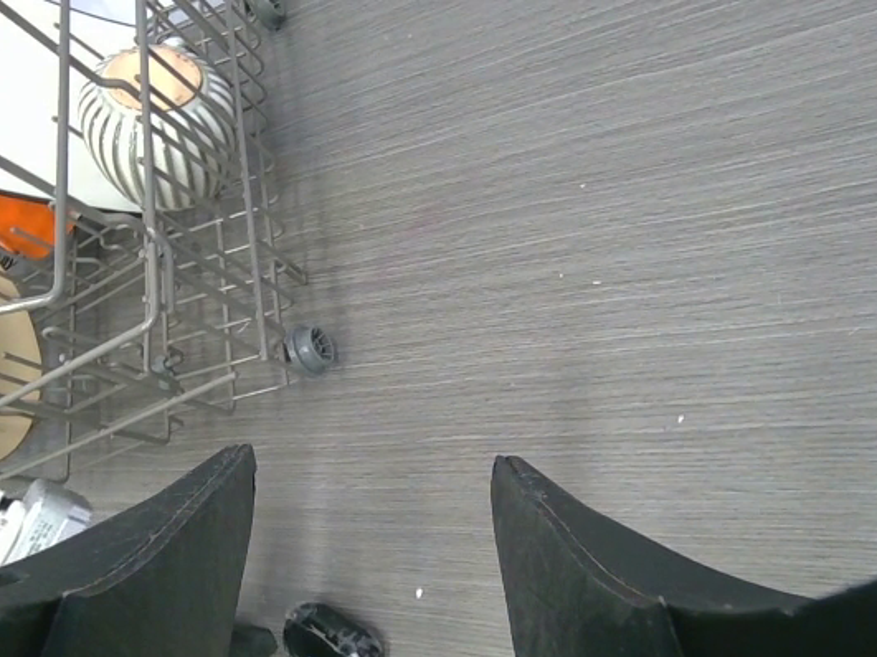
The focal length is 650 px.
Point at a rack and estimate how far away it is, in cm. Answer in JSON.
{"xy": [157, 306], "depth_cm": 29.7}
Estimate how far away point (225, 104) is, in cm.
42.0
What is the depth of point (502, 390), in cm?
38.0
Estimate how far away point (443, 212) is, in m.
0.431
